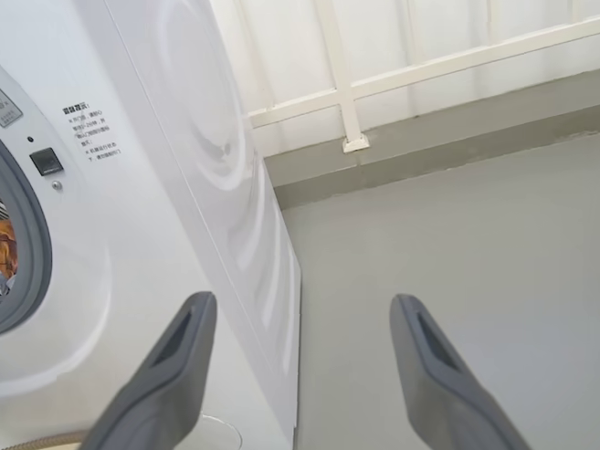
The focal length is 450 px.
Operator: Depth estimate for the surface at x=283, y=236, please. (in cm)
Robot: 79.9 cm
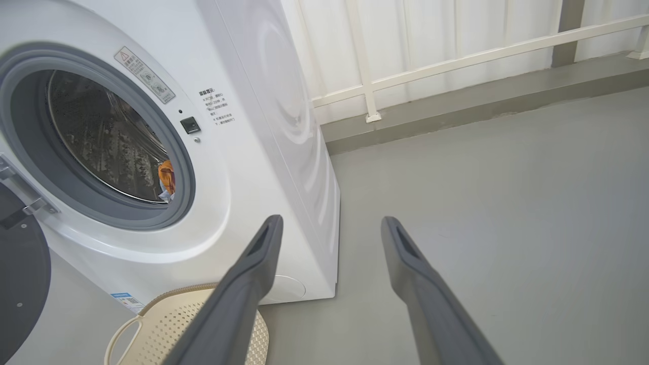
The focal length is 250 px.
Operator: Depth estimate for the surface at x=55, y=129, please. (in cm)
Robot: 43.9 cm
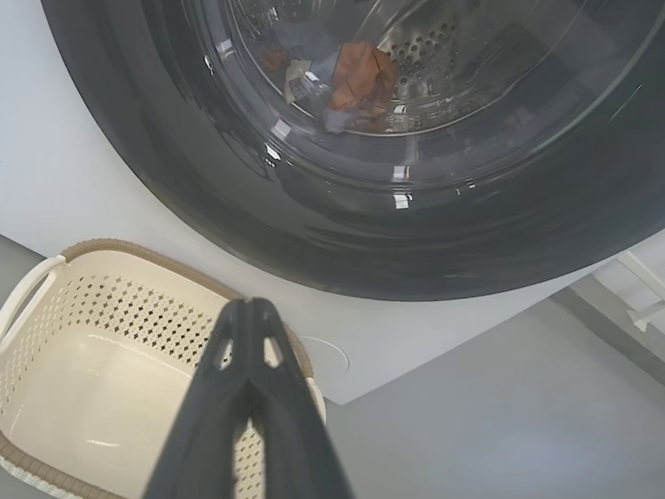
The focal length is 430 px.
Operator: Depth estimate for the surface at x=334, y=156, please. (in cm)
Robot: 36.1 cm
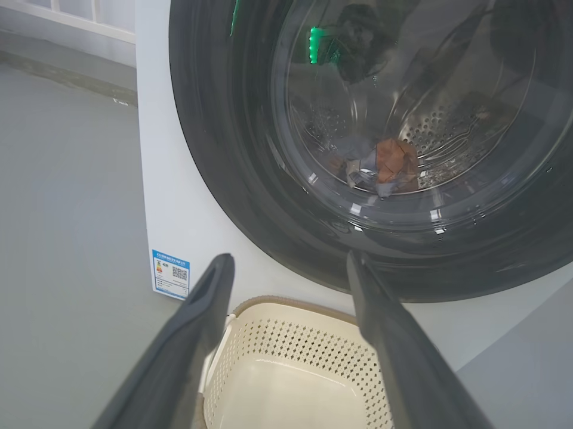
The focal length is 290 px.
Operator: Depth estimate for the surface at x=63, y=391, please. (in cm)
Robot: 41.3 cm
